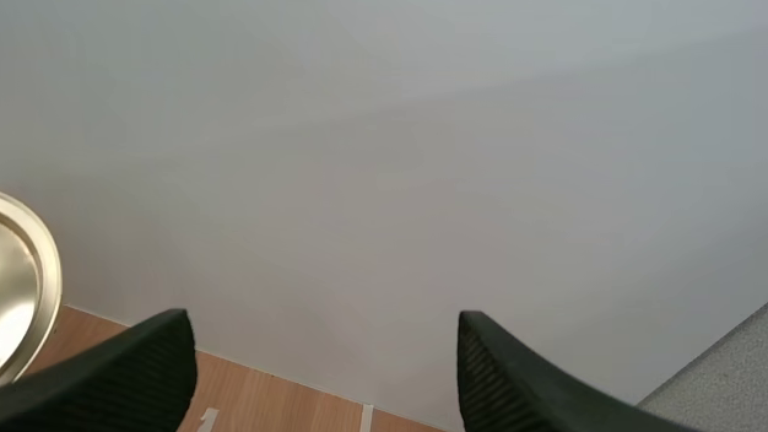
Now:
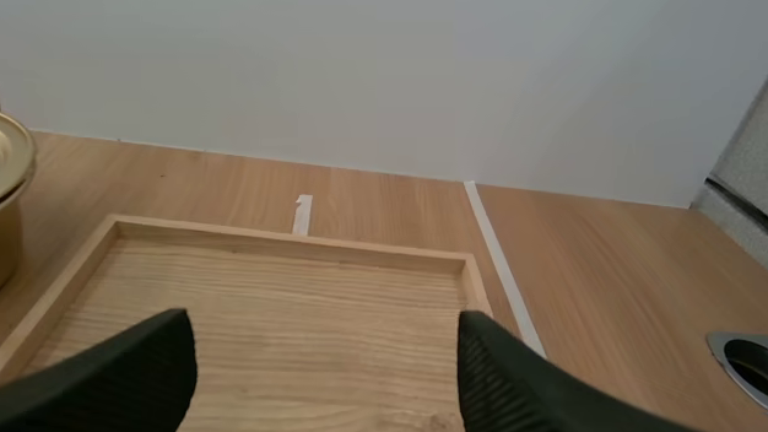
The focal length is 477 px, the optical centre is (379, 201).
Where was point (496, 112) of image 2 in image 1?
[400, 367]
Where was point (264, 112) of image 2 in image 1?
[198, 319]
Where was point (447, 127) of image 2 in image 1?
[355, 366]
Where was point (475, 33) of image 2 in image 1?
[391, 315]
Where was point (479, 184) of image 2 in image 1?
[376, 410]
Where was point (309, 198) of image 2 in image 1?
[215, 413]
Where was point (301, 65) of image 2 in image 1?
[236, 299]
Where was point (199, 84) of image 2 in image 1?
[144, 288]
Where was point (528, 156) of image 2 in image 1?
[423, 399]
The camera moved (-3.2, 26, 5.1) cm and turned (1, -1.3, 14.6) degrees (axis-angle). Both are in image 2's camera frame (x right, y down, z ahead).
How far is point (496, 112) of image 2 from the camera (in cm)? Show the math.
Same point in image 1: (400, 367)
Lens distortion: small
Corrected for the turn = (400, 367) rotated by (-1, 1.3, -14.6) degrees = (453, 365)
Parallax in y = 365 − 112 = 253 px
Pixels from centre = 365 − 201 = 164 px
Depth = (focal length × move down − pixels from centre × move ahead) / parallax = (477 × 26 − 164 × 5.1) / 253 = (12402 − 836.4) / 253 = 11565.6 / 253 = 45.7 cm
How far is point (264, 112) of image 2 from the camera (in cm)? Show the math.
Same point in image 1: (198, 319)
Lens distortion: small
Corrected for the turn = (198, 319) rotated by (-1, 1.3, -14.6) degrees = (246, 367)
Parallax in y = 367 − 112 = 255 px
Pixels from centre = 367 − 201 = 166 px
Depth = (focal length × move down − pixels from centre × move ahead) / parallax = (477 × 26 − 166 × 5.1) / 255 = (12402 − 846.6) / 255 = 11555.4 / 255 = 45.3 cm
